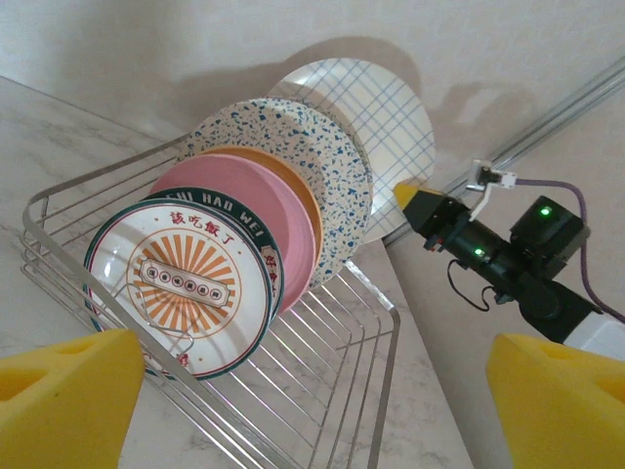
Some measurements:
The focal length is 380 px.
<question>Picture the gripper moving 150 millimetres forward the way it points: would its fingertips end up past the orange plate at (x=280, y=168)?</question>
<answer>no</answer>
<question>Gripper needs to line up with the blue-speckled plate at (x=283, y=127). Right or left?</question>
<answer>left</answer>
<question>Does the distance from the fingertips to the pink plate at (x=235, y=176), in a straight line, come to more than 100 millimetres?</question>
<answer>yes</answer>
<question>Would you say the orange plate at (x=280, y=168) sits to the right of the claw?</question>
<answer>no</answer>
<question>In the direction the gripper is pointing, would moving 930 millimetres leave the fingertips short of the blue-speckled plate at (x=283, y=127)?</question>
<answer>no</answer>
